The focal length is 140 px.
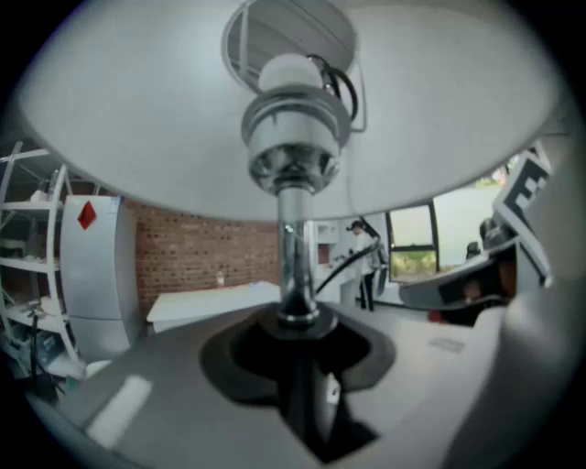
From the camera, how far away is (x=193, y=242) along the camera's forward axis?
4.444ft

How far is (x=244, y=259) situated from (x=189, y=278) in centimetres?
71.0

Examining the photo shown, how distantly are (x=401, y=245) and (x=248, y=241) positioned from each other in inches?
109.09

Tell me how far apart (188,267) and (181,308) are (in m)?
0.617

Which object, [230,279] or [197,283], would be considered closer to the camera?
[197,283]

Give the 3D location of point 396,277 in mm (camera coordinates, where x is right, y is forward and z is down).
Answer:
(2032, 2343, 849)

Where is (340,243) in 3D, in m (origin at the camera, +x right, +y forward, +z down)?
(0.921, 2.703, 0.170)

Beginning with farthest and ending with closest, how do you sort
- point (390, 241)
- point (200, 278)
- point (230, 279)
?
point (390, 241) > point (230, 279) > point (200, 278)

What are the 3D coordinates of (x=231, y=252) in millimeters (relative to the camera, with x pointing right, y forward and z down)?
(-791, 1633, 221)

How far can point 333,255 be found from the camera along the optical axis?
9.184 feet

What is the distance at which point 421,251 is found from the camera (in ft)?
6.691

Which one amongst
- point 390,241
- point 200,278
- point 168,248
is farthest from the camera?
point 390,241

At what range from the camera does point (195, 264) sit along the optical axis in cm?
134.5

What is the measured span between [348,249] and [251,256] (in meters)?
1.797

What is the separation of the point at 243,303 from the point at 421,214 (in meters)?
3.131

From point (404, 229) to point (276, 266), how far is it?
2510 mm

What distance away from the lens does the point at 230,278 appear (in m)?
1.589

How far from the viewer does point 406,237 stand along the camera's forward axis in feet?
7.433

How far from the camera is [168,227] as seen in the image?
117.9 cm

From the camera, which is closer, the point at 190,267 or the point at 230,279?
the point at 190,267

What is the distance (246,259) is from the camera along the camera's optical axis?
5.761ft

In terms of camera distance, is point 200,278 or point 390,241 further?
point 390,241

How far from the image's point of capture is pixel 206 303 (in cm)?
95.5
